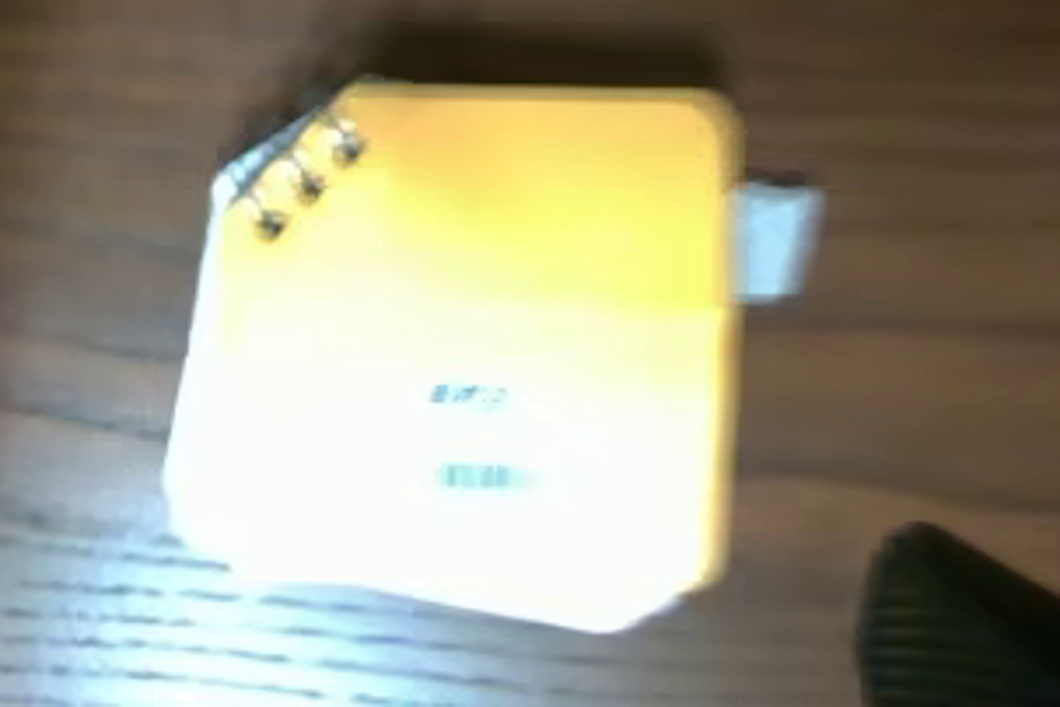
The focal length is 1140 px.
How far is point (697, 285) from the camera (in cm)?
17.1
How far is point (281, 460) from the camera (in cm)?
18.2
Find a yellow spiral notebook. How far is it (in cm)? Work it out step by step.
Position in the image: (456, 411)
Endpoints: (191, 343), (733, 363)
Size in the image = √((733 - 191)² + (363 - 343)²) = 542 px
Actual size ≈ 8.5 cm
Distance = focal length × actual size / size in the image = 1140 × 8.5 / 542 = 17.9 cm
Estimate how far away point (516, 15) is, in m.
0.187
